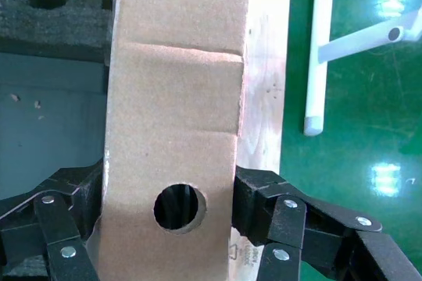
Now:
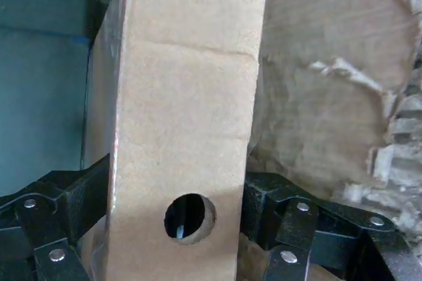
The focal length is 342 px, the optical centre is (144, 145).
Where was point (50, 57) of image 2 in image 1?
[82, 104]
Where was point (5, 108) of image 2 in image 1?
[55, 136]
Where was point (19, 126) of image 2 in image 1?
[63, 147]
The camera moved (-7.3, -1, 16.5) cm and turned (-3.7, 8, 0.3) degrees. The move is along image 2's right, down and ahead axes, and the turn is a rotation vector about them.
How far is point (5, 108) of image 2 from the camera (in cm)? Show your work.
Same point in image 1: (55, 136)
Lens distortion: small
Corrected for the turn = (55, 136) rotated by (3.7, -8, -0.3) degrees = (1, 113)
Parallax in y = 113 - 108 = 5 px, too small to triangulate
Depth ≈ 30.2 cm
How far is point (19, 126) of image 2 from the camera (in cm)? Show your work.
Same point in image 1: (63, 147)
Lens distortion: small
Corrected for the turn = (63, 147) rotated by (3.7, -8, -0.3) degrees = (10, 125)
Parallax in x = 10 - 19 = -9 px, too small to triangulate
Depth ≈ 30.8 cm
